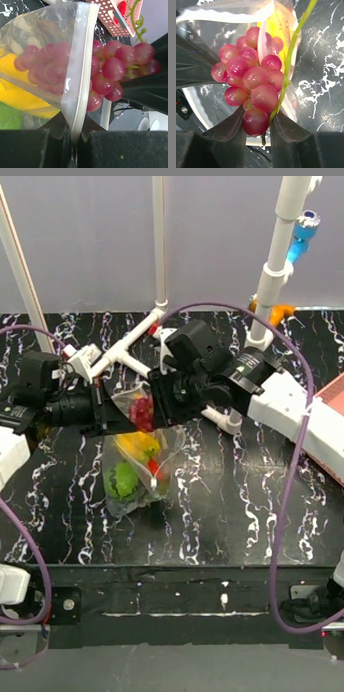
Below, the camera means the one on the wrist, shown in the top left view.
[request] Camera-wise, the grapes at (112, 68) or the zipper at (81, 70), which is closer? Reply in plain English.
[reply] Looking at the grapes at (112, 68) and the zipper at (81, 70), what sits nearer the lens is the zipper.
[request] teleop here, will the grapes at (112, 68) fit between the pads at 3 cm open? Yes or no?
[reply] yes
[request] How far off is the zipper at (81, 70) from the grapes at (112, 68)? [centimetres] Reply in plain English.
[reply] Between the grapes at (112, 68) and the zipper at (81, 70), the distance is 3.2 cm.
